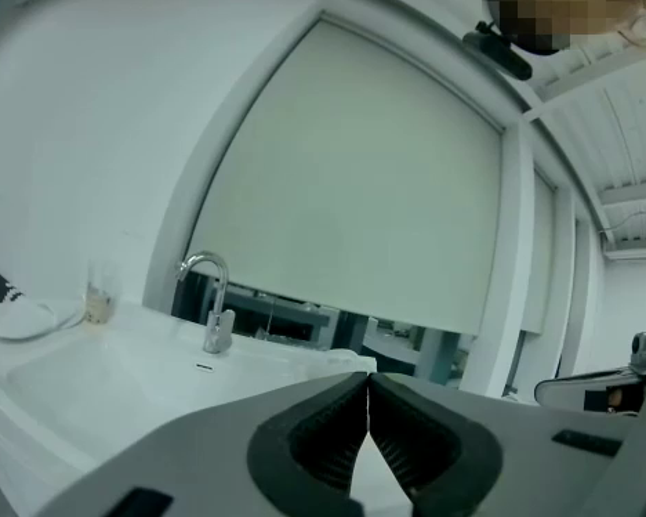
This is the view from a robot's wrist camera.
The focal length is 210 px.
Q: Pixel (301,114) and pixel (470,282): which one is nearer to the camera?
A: Pixel (301,114).
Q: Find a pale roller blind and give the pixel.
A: (351,184)
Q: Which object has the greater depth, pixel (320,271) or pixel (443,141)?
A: Pixel (443,141).
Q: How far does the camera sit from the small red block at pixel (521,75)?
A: Can't see any small red block.
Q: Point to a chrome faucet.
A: (216,331)
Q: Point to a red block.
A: No red block in view.
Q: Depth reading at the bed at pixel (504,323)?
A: Not in view.
